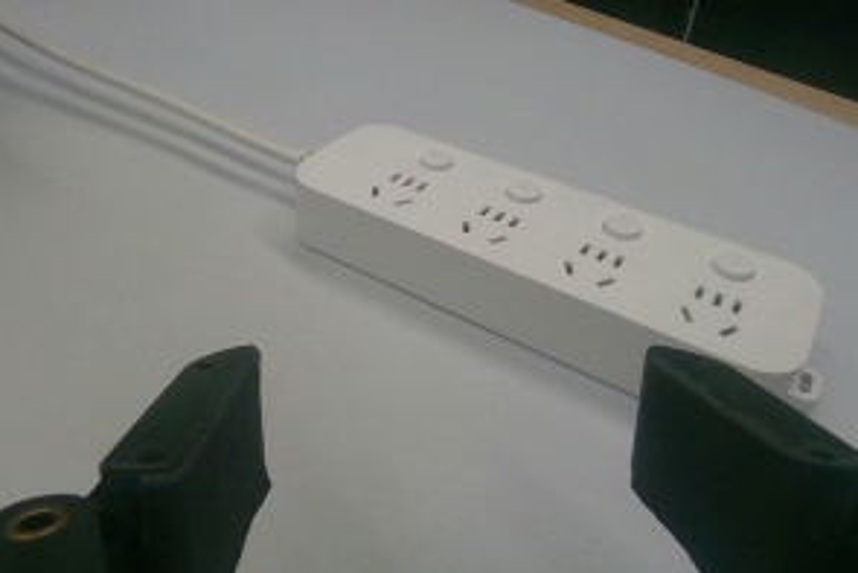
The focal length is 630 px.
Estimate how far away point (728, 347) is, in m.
0.195
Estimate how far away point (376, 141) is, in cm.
28.2
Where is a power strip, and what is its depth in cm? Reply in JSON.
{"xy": [580, 274], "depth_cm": 22.0}
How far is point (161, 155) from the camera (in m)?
0.328
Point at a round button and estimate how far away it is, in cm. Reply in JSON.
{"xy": [734, 266], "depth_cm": 22.3}
